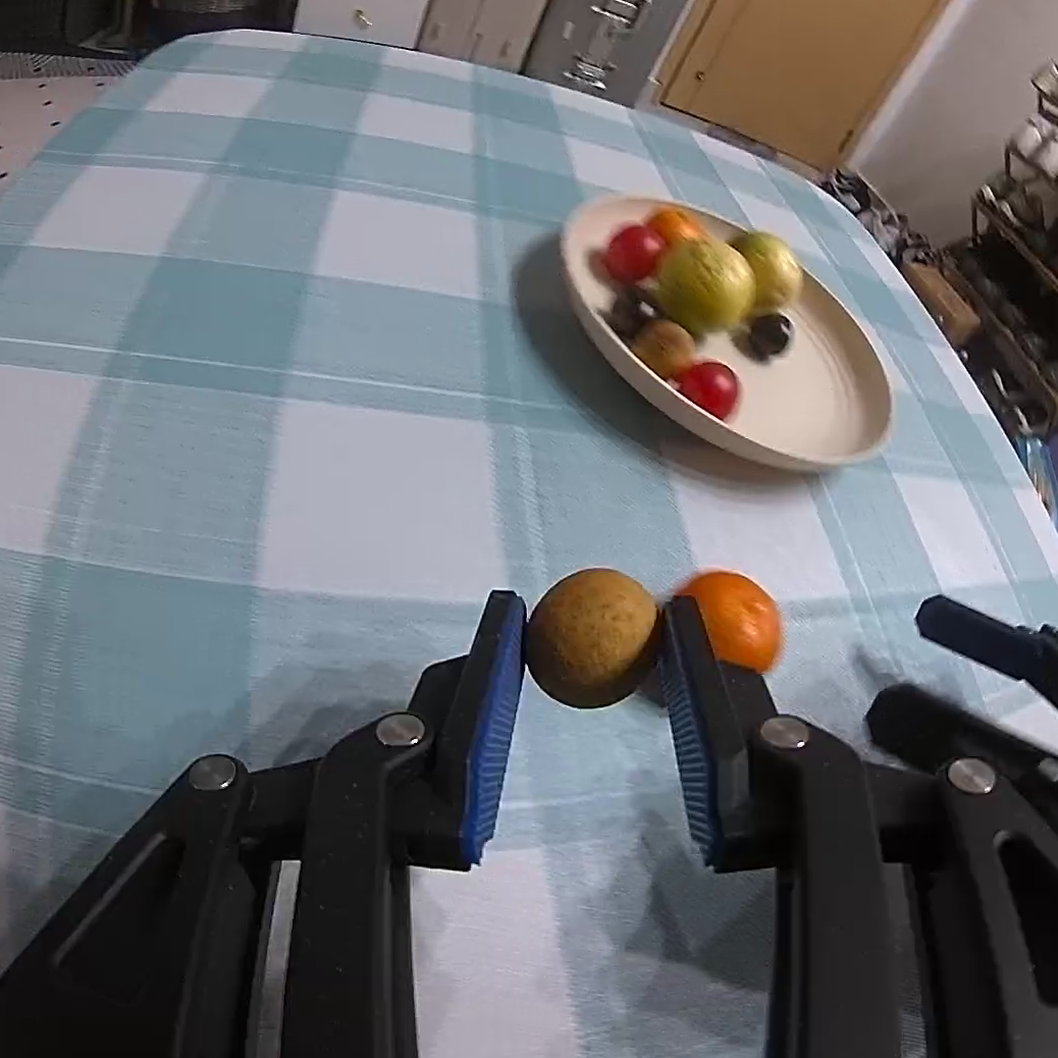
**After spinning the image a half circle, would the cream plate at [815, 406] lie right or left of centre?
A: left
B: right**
A: left

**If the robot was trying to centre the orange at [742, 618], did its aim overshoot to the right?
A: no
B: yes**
A: no

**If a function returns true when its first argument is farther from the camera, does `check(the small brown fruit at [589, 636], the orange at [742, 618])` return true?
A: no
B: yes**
A: no

